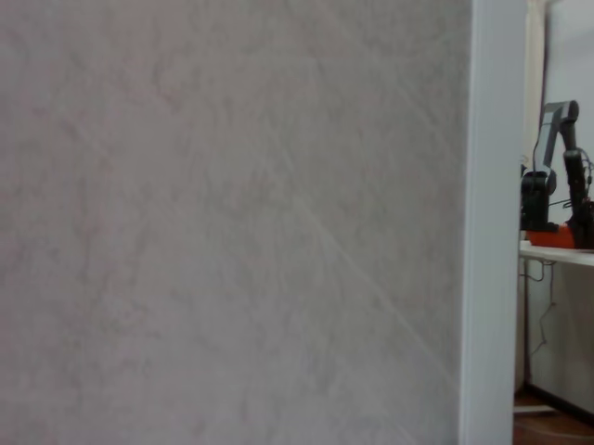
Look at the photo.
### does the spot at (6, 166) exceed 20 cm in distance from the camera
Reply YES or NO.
YES

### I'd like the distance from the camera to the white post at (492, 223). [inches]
About 22.6 in

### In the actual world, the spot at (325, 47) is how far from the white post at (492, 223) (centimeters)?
About 24.3 cm

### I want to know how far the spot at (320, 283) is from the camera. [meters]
About 0.550 m

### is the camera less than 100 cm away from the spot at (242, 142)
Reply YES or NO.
YES

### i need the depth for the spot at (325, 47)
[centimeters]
About 53.4 cm

